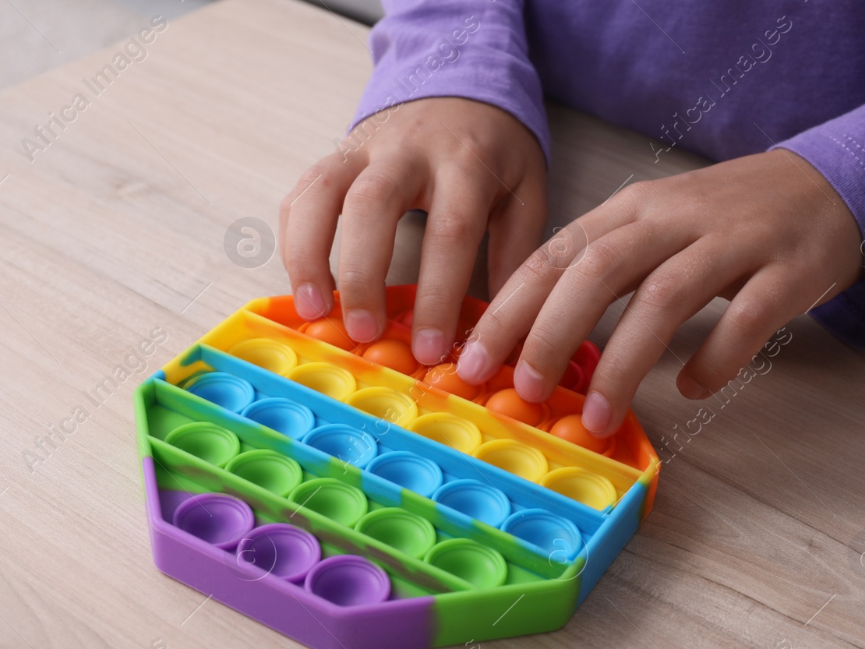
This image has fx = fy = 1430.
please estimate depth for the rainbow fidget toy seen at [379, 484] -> The estimated depth of the rainbow fidget toy seen at [379, 484] from the camera is 337 mm.
